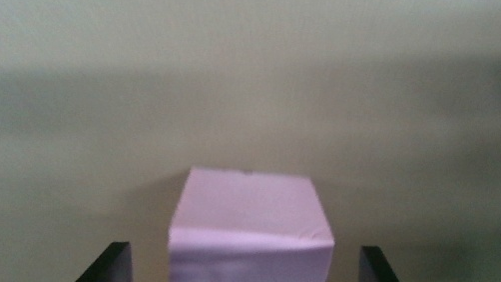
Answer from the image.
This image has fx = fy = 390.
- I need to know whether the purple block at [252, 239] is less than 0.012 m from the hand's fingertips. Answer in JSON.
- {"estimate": false}
